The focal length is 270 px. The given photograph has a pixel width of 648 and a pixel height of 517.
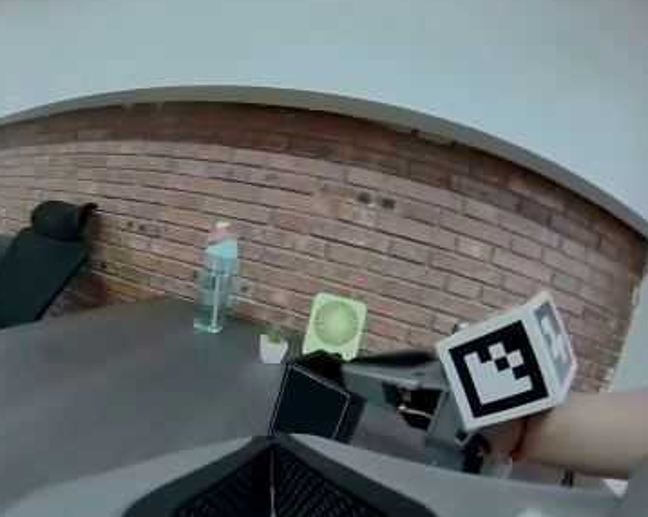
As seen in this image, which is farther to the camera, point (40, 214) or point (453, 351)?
point (40, 214)

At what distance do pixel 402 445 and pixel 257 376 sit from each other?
0.284m

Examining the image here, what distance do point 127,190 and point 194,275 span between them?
45.2cm

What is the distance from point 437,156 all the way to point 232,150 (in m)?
0.645

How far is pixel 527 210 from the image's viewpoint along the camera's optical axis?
0.811m

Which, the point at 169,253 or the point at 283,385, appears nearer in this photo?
the point at 283,385

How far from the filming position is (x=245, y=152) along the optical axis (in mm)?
862

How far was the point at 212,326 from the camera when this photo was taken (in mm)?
638

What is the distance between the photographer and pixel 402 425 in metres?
0.430

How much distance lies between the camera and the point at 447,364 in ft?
0.568

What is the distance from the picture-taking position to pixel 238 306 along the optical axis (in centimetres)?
85.2

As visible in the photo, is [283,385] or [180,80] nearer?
[283,385]

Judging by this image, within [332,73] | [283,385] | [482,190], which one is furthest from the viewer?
[482,190]

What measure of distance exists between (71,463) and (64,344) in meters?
0.296

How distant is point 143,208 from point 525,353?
1103 millimetres

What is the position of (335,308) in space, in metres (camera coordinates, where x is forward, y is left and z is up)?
(0.681, -0.031, -0.124)

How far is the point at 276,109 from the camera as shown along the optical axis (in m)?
0.855

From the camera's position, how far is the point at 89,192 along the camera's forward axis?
90.4 cm

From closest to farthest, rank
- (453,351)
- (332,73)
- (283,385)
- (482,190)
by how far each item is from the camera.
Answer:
(453,351), (283,385), (332,73), (482,190)

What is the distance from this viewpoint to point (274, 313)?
0.844 metres

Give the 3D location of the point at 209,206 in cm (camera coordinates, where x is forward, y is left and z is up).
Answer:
(86.5, 37.8, 18.2)

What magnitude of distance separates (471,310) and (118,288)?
4.150ft

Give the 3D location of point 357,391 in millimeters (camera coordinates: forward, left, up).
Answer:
(246, -36, -128)
